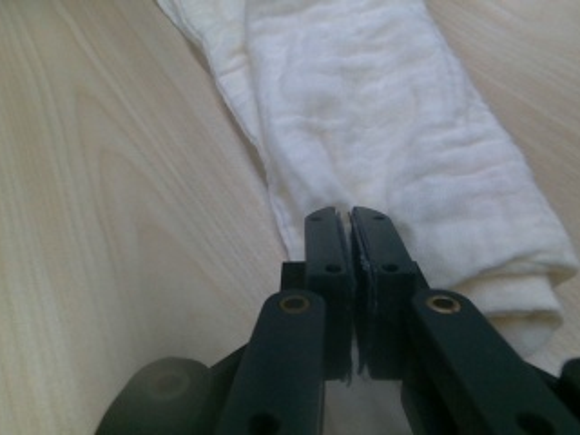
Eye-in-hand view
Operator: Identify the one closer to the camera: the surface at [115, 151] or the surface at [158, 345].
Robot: the surface at [158, 345]
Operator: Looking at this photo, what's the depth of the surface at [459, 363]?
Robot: 52 mm
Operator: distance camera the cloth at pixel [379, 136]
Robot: 107 mm
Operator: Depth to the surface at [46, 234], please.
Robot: 147 mm
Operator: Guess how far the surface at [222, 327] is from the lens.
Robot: 116 mm
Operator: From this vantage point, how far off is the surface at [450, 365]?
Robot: 53 mm
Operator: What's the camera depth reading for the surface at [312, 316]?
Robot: 65 mm
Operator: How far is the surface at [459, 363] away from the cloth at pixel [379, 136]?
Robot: 69 mm
